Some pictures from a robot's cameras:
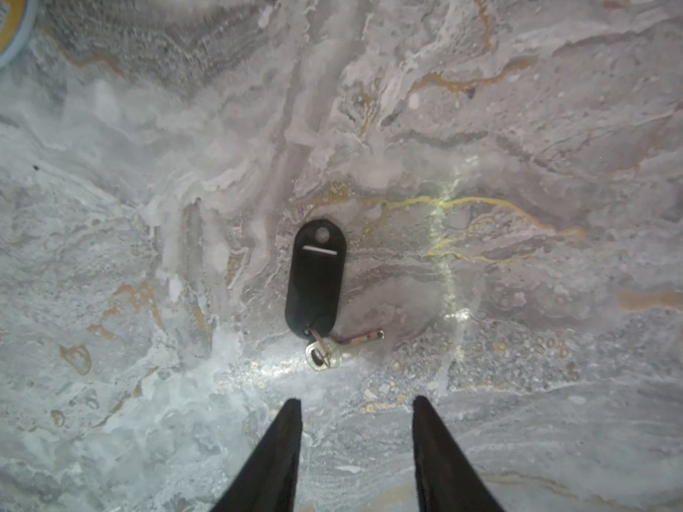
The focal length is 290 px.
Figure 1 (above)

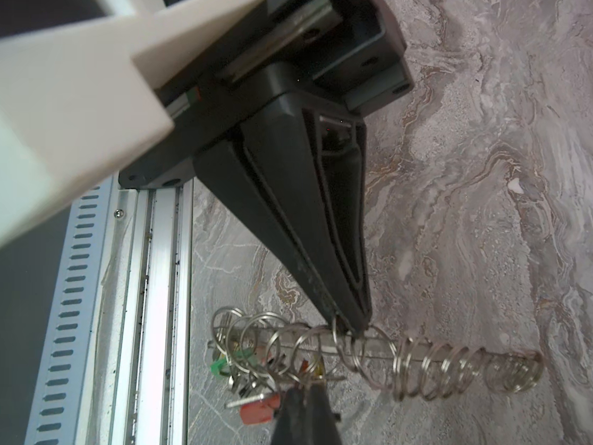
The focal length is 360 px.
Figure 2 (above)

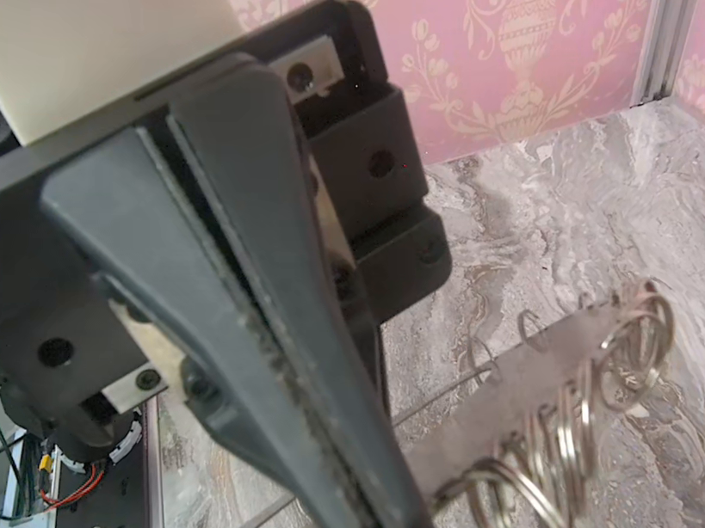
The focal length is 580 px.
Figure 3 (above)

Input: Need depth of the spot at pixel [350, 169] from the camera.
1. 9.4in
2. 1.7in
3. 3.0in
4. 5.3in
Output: 4
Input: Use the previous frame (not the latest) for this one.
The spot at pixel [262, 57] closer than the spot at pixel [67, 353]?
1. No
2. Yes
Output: 2
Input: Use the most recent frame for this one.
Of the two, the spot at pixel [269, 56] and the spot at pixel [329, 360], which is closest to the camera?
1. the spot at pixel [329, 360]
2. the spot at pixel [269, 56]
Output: 1
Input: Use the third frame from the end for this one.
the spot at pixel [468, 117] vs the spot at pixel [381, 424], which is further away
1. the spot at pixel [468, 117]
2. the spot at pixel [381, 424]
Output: 2
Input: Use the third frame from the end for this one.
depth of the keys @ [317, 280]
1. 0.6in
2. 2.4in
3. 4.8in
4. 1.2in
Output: 3
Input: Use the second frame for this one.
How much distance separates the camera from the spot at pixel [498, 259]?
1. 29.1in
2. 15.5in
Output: 2
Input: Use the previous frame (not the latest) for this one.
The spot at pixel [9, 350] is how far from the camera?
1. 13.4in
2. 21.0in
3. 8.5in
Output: 1
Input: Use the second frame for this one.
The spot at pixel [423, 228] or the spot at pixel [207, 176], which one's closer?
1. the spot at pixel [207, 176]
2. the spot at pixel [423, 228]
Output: 1
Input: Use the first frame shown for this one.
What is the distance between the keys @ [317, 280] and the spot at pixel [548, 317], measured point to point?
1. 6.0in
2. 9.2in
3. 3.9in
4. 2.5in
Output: 3
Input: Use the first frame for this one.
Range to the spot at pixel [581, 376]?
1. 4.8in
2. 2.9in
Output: 1
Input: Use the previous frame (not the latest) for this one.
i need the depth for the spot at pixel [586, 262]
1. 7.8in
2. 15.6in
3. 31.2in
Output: 2
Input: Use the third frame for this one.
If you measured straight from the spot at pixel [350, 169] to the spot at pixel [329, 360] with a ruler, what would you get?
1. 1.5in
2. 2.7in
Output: 2
